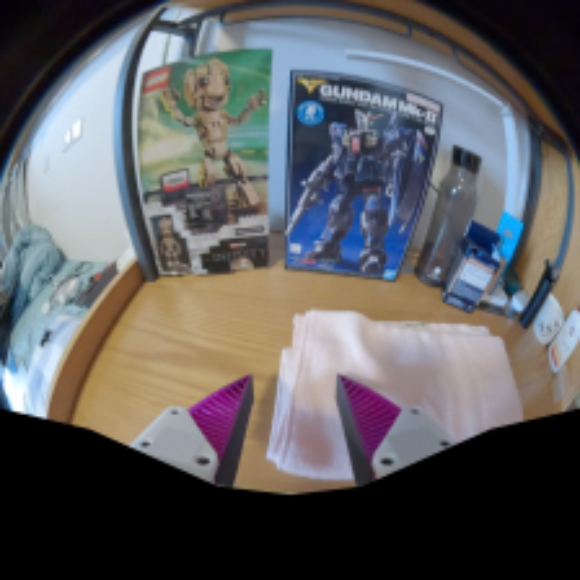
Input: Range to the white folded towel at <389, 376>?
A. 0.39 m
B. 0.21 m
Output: B
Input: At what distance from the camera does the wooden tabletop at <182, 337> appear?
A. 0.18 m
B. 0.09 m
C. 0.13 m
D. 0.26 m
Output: D
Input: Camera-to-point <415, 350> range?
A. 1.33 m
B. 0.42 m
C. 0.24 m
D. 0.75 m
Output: C
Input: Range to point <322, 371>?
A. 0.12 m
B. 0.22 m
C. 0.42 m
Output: B
